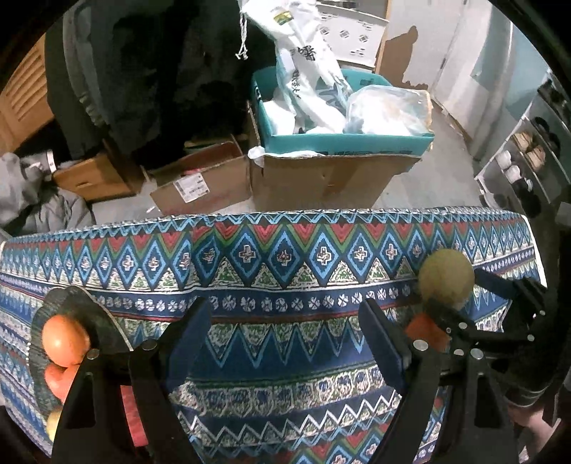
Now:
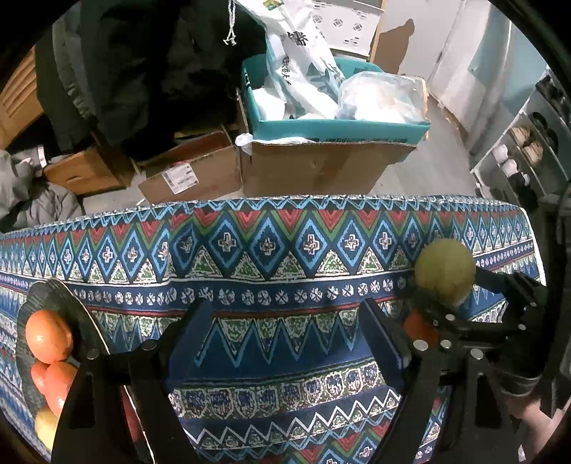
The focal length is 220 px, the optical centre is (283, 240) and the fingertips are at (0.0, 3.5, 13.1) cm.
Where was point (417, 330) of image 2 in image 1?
[420, 334]
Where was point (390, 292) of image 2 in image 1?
[396, 299]
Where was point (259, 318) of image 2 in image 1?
[277, 324]
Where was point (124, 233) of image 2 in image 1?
[145, 243]
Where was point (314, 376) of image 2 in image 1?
[325, 376]
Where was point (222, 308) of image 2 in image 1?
[243, 314]
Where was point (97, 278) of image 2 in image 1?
[117, 285]
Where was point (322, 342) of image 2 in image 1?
[333, 345]
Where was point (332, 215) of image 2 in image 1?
[342, 228]
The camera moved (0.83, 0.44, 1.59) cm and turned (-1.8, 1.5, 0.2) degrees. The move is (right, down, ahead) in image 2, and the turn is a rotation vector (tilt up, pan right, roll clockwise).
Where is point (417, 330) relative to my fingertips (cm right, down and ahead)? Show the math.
In image 1: (420, 334)
Lens distortion: too large to triangulate
Estimated depth ≈ 13.7 cm
Right of the camera ≈ 10.4 cm
Down from the camera ≈ 7.0 cm
Offset = (right, down, depth) - fingertips = (10.4, 7.0, 13.7) - (0.0, 3.5, 13.1) = (10.4, 3.5, 0.6) cm
Would closing now pinch that exact spot? no
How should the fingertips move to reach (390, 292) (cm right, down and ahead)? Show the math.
In image 1: (396, 299)
Lens distortion: too large to triangulate
Estimated depth ≈ 18.3 cm
Right of the camera ≈ 10.0 cm
Down from the camera ≈ 4.8 cm
Offset = (right, down, depth) - fingertips = (10.0, 4.8, 18.3) - (0.0, 3.5, 13.1) = (10.0, 1.3, 5.2) cm
Would closing now pinch that exact spot? no
